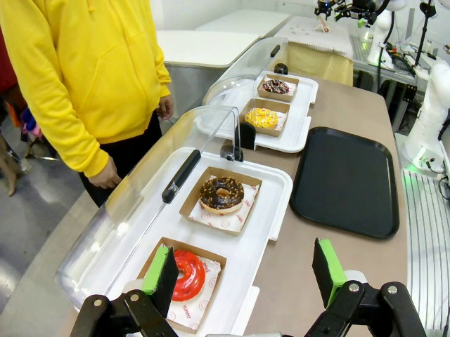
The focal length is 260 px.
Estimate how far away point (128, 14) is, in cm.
52.1
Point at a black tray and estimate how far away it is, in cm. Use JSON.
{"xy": [344, 191], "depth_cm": 55.9}
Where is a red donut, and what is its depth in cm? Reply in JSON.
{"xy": [188, 286], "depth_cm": 38.4}
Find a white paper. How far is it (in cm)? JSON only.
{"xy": [232, 221], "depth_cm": 50.7}
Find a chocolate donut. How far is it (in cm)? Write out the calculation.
Pixel: (222, 192)
Endpoints: (200, 195), (243, 195)
Apparent size = 243 - 200 = 43 px
Physical size ≈ 8.9 cm
Depth = focal length · physical size / apparent size = 260 · 8.9 / 43 = 53.8 cm
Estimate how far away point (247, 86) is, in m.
0.723
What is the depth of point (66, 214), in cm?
159.4
